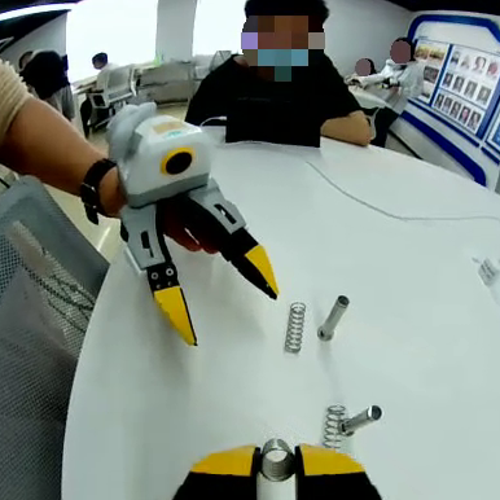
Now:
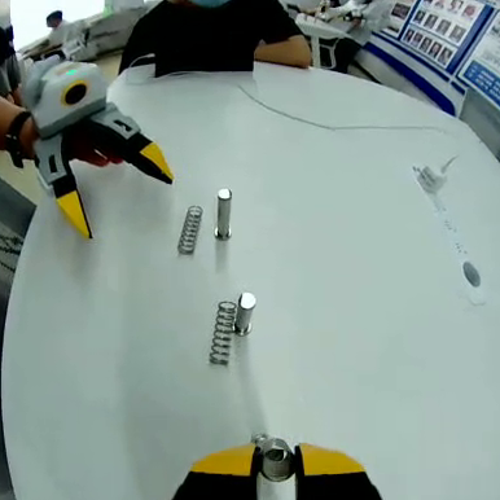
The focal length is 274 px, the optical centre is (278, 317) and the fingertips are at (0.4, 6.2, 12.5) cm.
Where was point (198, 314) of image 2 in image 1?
[308, 416]
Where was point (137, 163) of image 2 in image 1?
[238, 264]
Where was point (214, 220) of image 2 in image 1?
[315, 319]
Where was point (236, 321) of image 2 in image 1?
[344, 425]
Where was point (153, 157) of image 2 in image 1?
[259, 263]
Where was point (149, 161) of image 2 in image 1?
[254, 267]
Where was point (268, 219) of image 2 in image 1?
[365, 320]
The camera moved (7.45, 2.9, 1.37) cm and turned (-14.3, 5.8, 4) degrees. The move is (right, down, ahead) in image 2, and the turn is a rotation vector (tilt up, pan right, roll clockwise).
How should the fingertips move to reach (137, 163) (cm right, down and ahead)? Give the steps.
Same point in image 1: (238, 264)
Lens distortion: too large to triangulate
Depth by eye ≈ 20.9 cm
Right of the camera ≈ -13.6 cm
Down from the camera ≈ -14.9 cm
Offset = (right, down, depth) − fingertips = (-13.6, -14.9, 20.9) − (0.4, 6.2, 12.5) = (-14.0, -21.1, 8.4) cm
Between the fingers? no
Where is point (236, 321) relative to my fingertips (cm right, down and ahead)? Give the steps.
Same point in image 1: (344, 425)
Lens distortion: too large to triangulate
Depth by eye ≈ 21.2 cm
Right of the camera = (x − centre x) × depth / focal length = (236 − 278) × 21.2 / 274 = -3.2 cm
Down from the camera = (y − centre y) × depth / focal length = (321 − 317) × 21.2 / 274 = 0.3 cm
Offset = (right, down, depth) − fingertips = (-3.2, 0.3, 21.2) − (0.4, 6.2, 12.5) = (-3.6, -5.9, 8.7) cm
Between the fingers? no
